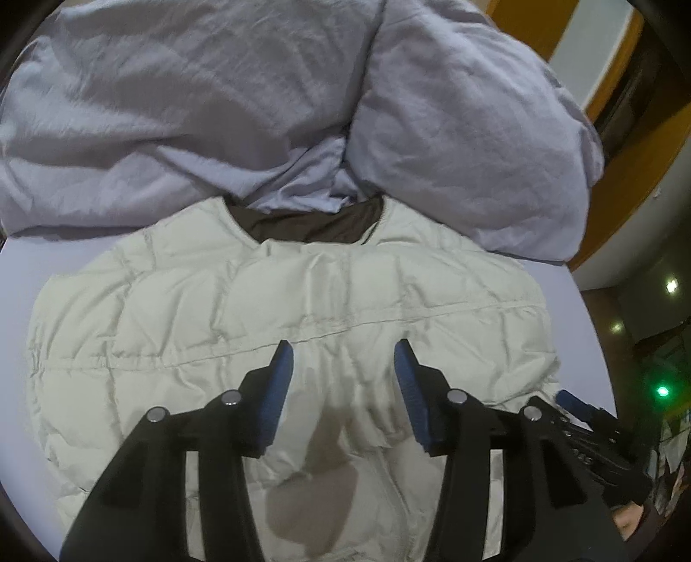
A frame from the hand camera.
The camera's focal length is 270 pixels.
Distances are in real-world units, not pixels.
Q1. How much is the distance from the spot at pixel (x=188, y=219) to the spot at pixel (x=507, y=338)?
A1. roughly 0.335 m

Q2. Looking at this photo, what's the depth of the spot at pixel (x=542, y=324)?
A2. The spot at pixel (x=542, y=324) sits about 0.238 m away.

Q3. Say the depth of the spot at pixel (x=355, y=144).
A3. I'd say 0.308 m.

Q4. I need to know which of the spot at pixel (x=188, y=219) and the spot at pixel (x=347, y=201) is farther from the camera.
A4. The more distant is the spot at pixel (x=347, y=201).

Q5. What distance separates the spot at pixel (x=456, y=129) from the camera?
A5. Somewhere near 0.250 m.

Q6. The spot at pixel (x=120, y=267) is how far from the camera?
A6. Close to 0.194 m.

Q7. Compute the depth of the spot at pixel (x=507, y=338) in camera coordinates.
A7. Close to 0.213 m.

Q8. What is the direct line distance between the spot at pixel (x=542, y=324) and the spot at pixel (x=456, y=129)?
A8. Roughly 0.244 m.

